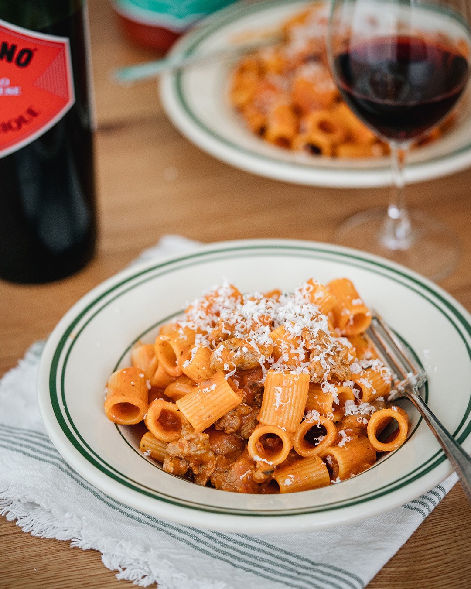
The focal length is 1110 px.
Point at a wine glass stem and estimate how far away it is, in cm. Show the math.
Pixel: (397, 206)
Opposite edges: (396, 248), (398, 144)
Size in pixels = √((398 - 396)² + (248 - 144)²) = 104 px
True size ≈ 6.8 cm
Depth = focal length · true size / size in pixels = 1110 · 6.8 / 104 = 72.6 cm
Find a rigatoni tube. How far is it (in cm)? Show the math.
Pixel: (209, 402)
Opposite edges: (186, 418), (230, 386)
Size in pixels = √((230 - 186)² + (418 - 386)²) = 54 px
True size ≈ 2.5 cm
Depth = focal length · true size / size in pixels = 1110 · 2.5 / 54 = 51.4 cm
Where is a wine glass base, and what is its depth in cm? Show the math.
Pixel: (421, 250)
Opposite edges: (339, 226), (459, 255)
Size in pixels = √((459 - 339)² + (255 - 226)²) = 123 px
True size ≈ 7.9 cm
Depth = focal length · true size / size in pixels = 1110 · 7.9 / 123 = 71.3 cm
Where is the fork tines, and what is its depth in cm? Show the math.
Pixel: (394, 352)
Opposite edges: (371, 322), (420, 385)
Size in pixels = √((420 - 371)² + (385 - 322)²) = 80 px
True size ≈ 4.1 cm
Depth = focal length · true size / size in pixels = 1110 · 4.1 / 80 = 56.9 cm
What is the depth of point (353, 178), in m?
0.714
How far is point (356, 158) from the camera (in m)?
0.761
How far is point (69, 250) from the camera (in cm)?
68.3
